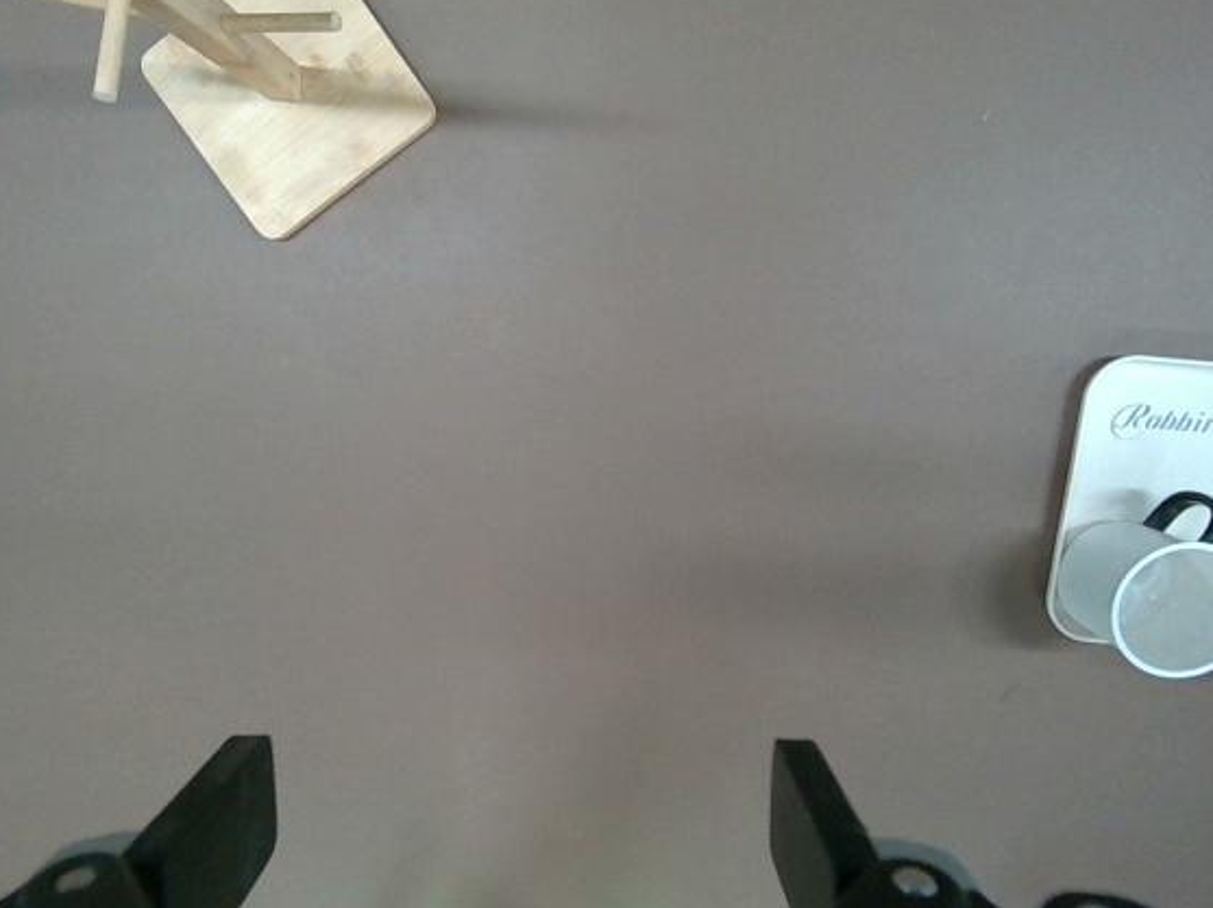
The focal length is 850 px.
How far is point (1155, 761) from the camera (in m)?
0.677
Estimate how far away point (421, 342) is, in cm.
64.4
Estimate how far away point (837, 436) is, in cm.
64.4
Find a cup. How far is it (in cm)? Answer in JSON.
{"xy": [1166, 597], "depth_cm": 64.8}
